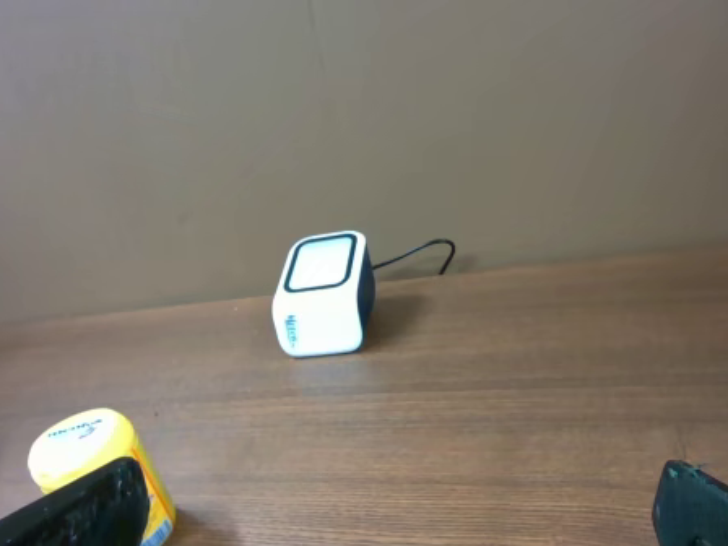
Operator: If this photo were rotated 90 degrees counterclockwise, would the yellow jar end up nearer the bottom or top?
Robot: bottom
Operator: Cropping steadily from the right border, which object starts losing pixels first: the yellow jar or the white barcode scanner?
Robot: the white barcode scanner
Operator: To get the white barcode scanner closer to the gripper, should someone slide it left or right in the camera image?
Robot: right
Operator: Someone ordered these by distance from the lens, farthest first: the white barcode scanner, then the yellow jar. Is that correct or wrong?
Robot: correct
